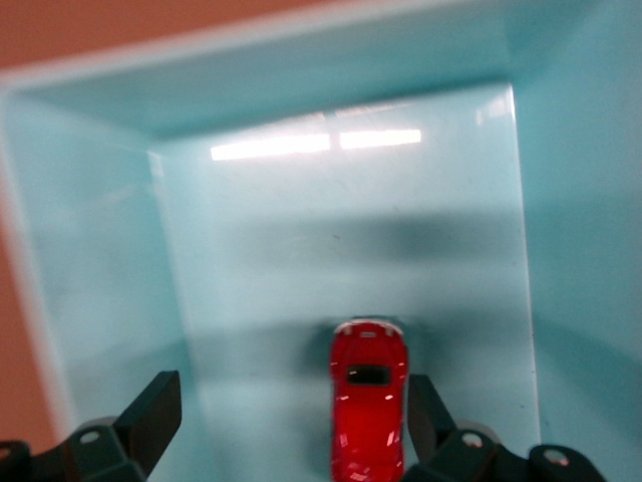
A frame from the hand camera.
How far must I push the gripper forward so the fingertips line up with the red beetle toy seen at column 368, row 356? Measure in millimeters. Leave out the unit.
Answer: 37
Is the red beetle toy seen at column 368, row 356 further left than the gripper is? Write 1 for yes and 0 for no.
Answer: 0
